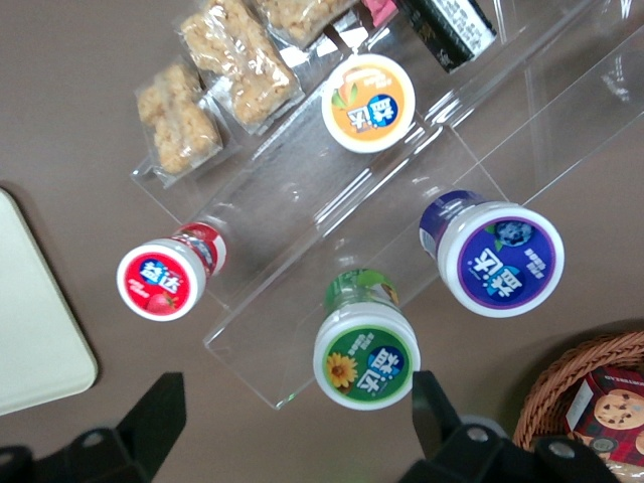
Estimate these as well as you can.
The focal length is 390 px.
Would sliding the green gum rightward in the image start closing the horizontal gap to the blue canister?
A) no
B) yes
B
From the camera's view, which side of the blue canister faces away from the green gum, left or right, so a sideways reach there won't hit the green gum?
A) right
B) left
A
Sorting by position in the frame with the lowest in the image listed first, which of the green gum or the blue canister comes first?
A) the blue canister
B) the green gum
B
